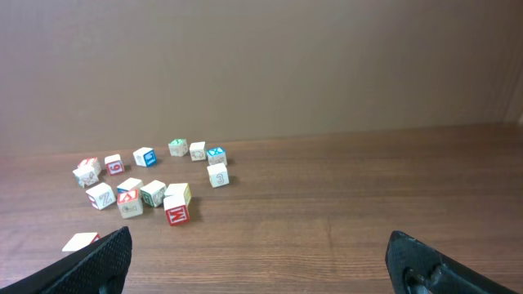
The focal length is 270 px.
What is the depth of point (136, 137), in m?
0.651
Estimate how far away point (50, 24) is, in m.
0.542
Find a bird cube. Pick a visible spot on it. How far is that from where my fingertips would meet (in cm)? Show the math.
Where the fingertips would meet: at (258, 243), depth ≈ 9.5 cm
Bird cube: at (218, 175), depth ≈ 45.9 cm
Forward = object depth − fingertip depth = 45.9 − 9.5 = 36.4 cm
Right of the fingertips ≈ -7.0 cm
Down from the fingertips ≈ 1.6 cm
Total distance = √(forward² + right² + down²) = √(36.4² + (-7.0)² + 1.6²) = 37.1 cm
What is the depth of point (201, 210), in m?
0.411
